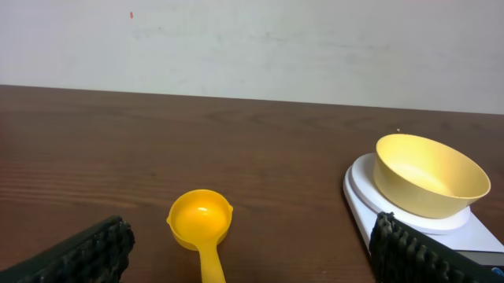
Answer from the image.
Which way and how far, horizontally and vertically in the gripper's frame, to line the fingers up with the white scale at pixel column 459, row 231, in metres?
The alignment correction needed for the white scale at pixel column 459, row 231 in the tool frame is 0.231 m right and 0.144 m down.
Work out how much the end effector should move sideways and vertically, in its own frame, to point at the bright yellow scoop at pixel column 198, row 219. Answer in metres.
The gripper should go 0.062 m left and 0.134 m down.
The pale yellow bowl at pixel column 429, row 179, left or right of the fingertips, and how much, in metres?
Estimate: 0.232 m right.
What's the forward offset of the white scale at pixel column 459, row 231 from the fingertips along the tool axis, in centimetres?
Something like 14.1 cm.
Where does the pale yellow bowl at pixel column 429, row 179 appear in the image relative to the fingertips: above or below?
In the image, the pale yellow bowl at pixel column 429, row 179 is above the fingertips.
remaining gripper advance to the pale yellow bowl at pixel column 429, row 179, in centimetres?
Something like 20.9 cm.
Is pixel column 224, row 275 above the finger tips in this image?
No.
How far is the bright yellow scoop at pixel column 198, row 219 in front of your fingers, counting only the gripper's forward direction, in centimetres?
Still 15.0 cm.
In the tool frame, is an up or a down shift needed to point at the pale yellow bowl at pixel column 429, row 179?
In gripper coordinates, the vertical direction toward the pale yellow bowl at pixel column 429, row 179 is down.
